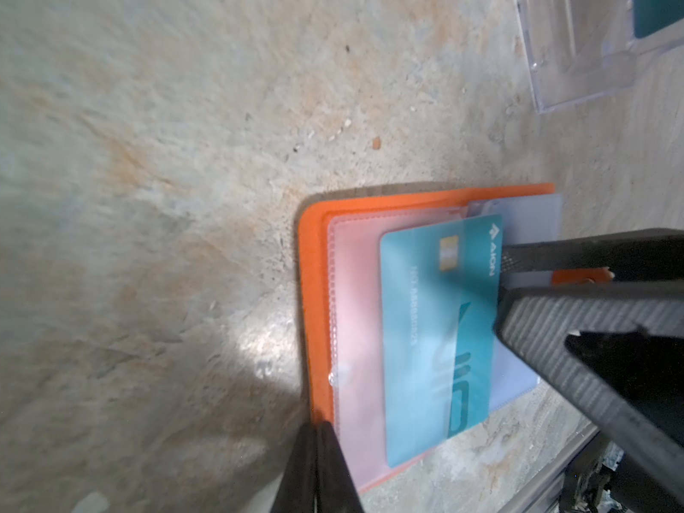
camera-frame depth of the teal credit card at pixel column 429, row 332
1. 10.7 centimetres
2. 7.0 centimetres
1. 10.7 centimetres
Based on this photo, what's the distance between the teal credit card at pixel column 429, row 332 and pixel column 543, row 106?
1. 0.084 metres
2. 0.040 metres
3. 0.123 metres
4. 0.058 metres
3. 0.123 metres
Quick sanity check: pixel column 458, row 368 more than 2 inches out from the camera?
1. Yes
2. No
1. Yes
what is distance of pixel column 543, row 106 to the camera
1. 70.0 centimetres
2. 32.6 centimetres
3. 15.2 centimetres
3. 15.2 centimetres
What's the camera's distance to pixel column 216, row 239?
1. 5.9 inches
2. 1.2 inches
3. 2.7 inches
3. 2.7 inches
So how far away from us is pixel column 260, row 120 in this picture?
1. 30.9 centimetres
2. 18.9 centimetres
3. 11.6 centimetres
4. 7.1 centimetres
4. 7.1 centimetres
